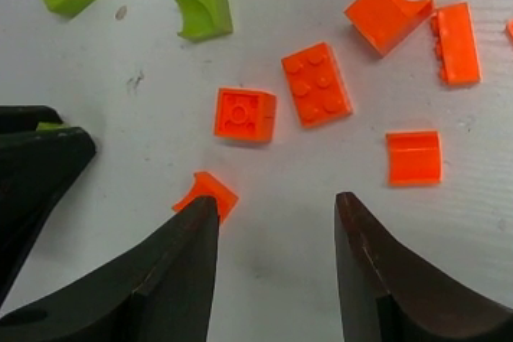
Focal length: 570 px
> Suppose the orange brick at (245,113) stays put and the orange curved lego at (384,16) gets nudged toward it. Seen from the camera, does the orange curved lego at (384,16) slide right or left?
left
> Dragging a cursor across the photo from the right edge to the left edge, which would it pass first, the orange curved lego at (384,16) or the orange brick at (245,113)?
the orange curved lego
